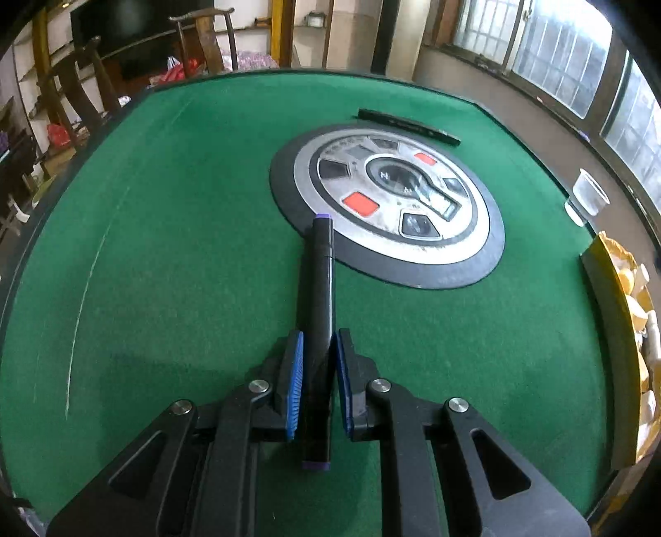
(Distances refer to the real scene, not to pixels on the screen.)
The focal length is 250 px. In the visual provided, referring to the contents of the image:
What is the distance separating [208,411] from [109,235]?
0.541 feet

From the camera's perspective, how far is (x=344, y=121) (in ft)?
0.88

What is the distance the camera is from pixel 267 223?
16.4 centimetres

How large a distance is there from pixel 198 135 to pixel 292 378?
0.879 ft

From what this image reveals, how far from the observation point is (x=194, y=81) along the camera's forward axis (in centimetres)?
36.8

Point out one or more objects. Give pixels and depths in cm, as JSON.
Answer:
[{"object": "dial", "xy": [388, 207], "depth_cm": 18.2}, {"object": "marker", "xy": [318, 289], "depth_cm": 13.1}]

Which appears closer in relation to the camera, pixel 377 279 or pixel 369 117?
pixel 377 279

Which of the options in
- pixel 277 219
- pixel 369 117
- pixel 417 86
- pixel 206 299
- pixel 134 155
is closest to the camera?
pixel 206 299

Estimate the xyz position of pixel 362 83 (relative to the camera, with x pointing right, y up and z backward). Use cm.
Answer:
(8.4, 36.6, -39.0)

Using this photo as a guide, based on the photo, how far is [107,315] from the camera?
115 millimetres

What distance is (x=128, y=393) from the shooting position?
0.10 metres

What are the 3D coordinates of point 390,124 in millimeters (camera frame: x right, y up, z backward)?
(90, 187, -275)

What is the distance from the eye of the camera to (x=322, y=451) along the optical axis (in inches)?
3.48

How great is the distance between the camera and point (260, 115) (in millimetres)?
260

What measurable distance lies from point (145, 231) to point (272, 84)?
35.4cm

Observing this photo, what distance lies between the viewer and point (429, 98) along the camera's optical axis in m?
0.40

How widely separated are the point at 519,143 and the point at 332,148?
473 mm

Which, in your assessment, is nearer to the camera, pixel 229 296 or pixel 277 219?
pixel 229 296
